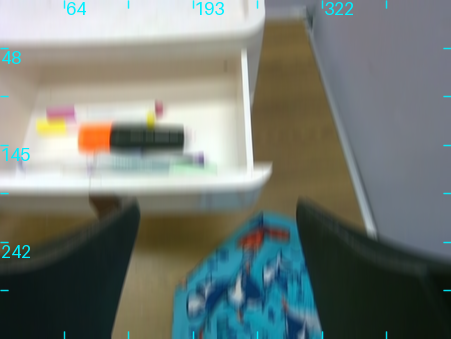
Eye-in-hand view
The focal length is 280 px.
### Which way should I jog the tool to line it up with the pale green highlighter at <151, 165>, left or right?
Left

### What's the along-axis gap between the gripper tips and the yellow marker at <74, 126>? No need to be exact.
About 14 cm

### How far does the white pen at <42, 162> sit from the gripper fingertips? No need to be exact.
About 22 cm

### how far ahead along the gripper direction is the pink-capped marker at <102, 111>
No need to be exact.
About 16 cm

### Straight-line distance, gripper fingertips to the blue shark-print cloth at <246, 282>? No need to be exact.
About 23 cm

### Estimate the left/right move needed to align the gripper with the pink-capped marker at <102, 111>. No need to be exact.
Left by 13 cm

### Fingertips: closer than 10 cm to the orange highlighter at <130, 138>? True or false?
False

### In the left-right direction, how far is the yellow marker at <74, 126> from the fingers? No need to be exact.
Left by 15 cm

